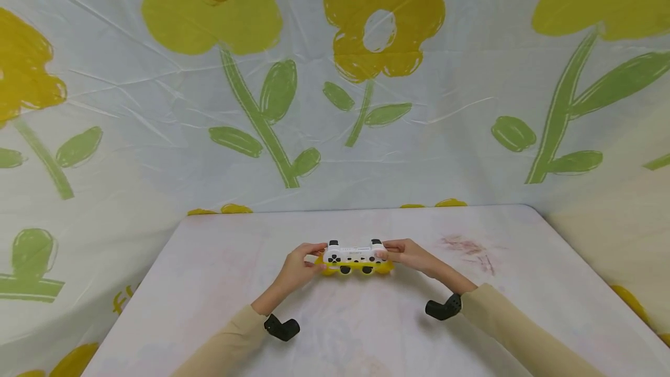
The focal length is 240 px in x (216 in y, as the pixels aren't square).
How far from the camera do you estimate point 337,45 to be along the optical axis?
419mm

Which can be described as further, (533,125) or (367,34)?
(533,125)

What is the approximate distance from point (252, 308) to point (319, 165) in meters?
0.355

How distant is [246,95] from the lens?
0.498 metres

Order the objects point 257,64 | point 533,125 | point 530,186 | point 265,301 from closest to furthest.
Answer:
point 265,301, point 257,64, point 533,125, point 530,186

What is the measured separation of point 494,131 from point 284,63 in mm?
461

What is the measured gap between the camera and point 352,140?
544 millimetres

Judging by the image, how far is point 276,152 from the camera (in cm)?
58.6

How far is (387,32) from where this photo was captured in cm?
40.0

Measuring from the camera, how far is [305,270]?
459mm

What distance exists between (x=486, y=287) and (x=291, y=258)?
0.332m

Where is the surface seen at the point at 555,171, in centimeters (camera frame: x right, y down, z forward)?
(55.3, -4.2, 59.2)

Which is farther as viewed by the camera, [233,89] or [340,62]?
[233,89]

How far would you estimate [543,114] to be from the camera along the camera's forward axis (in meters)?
0.496

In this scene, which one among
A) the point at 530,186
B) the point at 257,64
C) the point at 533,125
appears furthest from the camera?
the point at 530,186

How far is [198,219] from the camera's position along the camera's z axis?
0.743 meters

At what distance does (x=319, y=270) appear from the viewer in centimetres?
50.8

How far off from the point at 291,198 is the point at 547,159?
0.636m

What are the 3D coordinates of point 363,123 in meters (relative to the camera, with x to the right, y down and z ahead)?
(0.078, -0.148, 0.514)

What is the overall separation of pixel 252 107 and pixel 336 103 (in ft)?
0.585

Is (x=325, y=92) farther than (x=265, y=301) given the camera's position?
Yes

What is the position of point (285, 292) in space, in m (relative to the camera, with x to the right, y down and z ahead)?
(-0.071, 0.195, 0.417)

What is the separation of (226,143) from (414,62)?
16.94 inches
